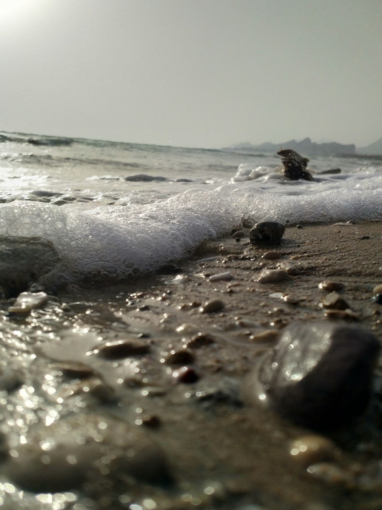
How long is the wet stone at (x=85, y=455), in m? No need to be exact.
0.05 m
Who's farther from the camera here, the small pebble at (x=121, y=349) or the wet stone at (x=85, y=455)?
The small pebble
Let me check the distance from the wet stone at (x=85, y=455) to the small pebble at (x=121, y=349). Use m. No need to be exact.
0.06 m
